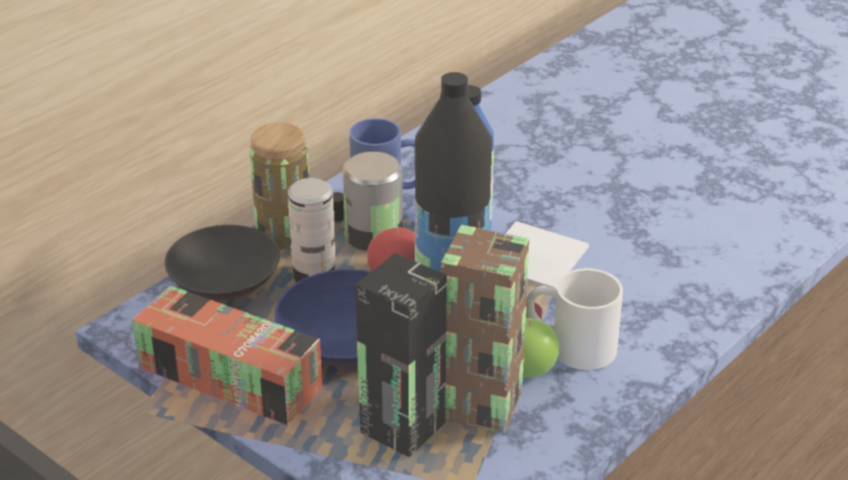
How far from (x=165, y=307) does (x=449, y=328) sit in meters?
0.345

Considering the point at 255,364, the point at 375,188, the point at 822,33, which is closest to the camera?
the point at 255,364

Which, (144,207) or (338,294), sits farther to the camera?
(144,207)

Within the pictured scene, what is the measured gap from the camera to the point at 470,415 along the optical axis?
164.4 cm

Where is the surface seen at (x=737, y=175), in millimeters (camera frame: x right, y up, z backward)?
(429, 88, -2059)

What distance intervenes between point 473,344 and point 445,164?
212mm

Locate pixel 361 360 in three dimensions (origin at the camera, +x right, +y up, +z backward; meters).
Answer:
(-0.066, -0.127, -1.580)

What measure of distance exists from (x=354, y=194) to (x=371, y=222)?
0.142ft

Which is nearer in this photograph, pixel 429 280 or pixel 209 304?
pixel 429 280

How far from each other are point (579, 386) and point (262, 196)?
46.7cm

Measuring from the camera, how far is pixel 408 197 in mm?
2015

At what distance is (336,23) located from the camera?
2383mm

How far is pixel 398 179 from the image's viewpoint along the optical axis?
6.125ft

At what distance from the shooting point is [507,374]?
159.3 centimetres

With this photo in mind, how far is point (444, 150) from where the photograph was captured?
5.450 ft

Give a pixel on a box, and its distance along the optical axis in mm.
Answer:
(401,353), 1534 mm

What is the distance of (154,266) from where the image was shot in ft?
7.483

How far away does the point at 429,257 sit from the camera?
5.745ft
